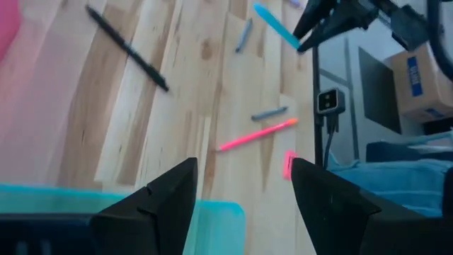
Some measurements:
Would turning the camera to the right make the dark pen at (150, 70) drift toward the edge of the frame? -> yes
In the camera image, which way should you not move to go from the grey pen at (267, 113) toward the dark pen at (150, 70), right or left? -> right
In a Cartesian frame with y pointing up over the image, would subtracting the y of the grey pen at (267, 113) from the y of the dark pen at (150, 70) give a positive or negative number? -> positive
